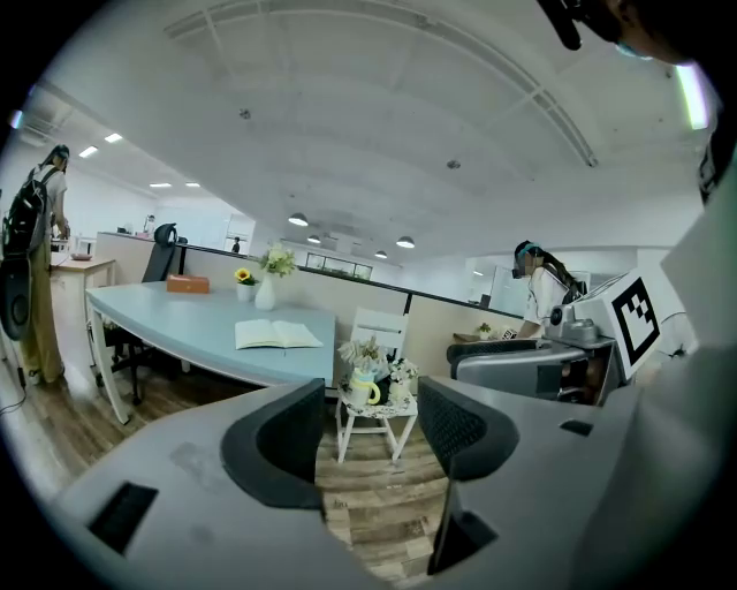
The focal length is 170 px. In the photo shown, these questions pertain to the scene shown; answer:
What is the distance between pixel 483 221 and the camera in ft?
11.605

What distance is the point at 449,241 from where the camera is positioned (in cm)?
452.8

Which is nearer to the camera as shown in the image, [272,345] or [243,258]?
[272,345]

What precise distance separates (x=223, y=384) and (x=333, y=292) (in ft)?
4.005

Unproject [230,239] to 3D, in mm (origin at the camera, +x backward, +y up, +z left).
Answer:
(-4039, 1560, 4034)

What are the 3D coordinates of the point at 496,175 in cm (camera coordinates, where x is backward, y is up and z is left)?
(-260.5, 233.3, -245.2)

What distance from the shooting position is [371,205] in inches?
186.27

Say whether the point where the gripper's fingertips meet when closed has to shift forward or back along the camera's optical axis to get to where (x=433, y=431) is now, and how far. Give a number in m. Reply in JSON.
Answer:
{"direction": "back", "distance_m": 0.024}

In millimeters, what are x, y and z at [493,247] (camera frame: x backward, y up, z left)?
(-3332, 1031, -2671)

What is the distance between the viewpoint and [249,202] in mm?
3514

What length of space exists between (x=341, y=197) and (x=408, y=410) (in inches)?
205.31

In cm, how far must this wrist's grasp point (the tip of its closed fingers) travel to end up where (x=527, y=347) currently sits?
15.3

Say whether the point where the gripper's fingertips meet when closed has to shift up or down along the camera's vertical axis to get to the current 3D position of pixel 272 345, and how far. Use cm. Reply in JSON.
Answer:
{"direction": "down", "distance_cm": 10.4}

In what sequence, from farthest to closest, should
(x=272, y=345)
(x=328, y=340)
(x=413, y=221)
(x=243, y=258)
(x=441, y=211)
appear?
1. (x=413, y=221)
2. (x=441, y=211)
3. (x=243, y=258)
4. (x=328, y=340)
5. (x=272, y=345)

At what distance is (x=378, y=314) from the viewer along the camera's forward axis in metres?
1.116

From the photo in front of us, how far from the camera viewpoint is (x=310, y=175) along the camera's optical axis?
12.850ft

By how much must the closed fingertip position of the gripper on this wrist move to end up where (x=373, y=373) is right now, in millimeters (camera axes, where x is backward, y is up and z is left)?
(-701, -342, 2)

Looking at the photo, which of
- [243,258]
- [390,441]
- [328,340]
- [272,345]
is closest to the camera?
[272,345]

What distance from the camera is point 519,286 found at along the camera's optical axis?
145.24 inches

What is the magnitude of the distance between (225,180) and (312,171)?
2.078m

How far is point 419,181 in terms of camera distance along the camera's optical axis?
11.789 ft

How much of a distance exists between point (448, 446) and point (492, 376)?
0.210 feet

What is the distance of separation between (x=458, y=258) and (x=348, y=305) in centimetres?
437.1

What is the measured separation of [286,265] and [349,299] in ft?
1.712

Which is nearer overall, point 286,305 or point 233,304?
point 233,304

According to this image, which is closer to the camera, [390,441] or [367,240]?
[390,441]

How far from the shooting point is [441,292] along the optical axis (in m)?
4.696
